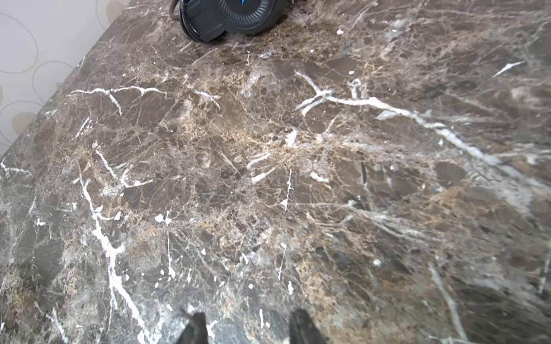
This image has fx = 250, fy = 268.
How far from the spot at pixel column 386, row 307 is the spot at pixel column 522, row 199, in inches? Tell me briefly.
About 3.6 inches, straight-line.

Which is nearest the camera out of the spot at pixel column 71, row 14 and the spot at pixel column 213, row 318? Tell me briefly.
Going with the spot at pixel column 213, row 318.

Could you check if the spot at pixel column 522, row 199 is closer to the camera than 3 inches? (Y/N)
N

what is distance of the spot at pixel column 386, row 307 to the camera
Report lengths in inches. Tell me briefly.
Maybe 5.7 inches.

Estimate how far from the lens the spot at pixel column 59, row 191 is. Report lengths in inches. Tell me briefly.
Around 12.6 inches.

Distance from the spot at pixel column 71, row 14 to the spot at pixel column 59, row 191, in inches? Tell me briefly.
Estimated: 17.9 inches.

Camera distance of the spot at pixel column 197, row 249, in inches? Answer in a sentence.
It's 8.0 inches away.

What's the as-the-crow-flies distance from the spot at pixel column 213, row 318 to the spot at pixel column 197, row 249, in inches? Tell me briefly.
Just about 2.1 inches.

